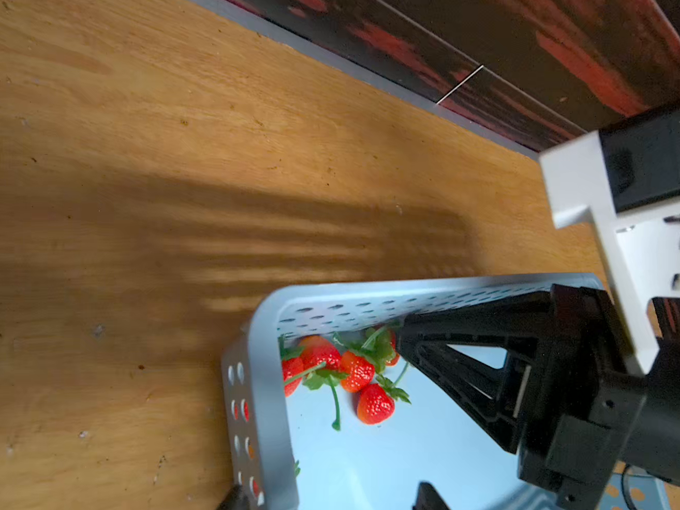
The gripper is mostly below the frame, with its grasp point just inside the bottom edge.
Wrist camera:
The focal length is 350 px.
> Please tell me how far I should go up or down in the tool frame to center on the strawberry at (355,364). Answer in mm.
Down: 42 mm
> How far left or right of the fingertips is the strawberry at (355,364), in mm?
Right: 23 mm
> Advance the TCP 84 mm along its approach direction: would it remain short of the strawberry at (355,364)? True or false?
True
